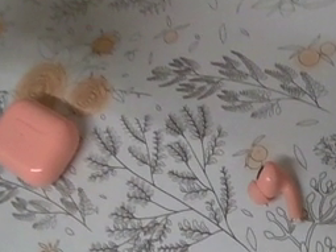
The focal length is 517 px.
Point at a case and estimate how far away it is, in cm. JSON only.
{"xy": [33, 139], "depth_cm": 30.5}
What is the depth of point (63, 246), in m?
0.291
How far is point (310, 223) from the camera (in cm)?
24.5
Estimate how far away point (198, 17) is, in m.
0.324
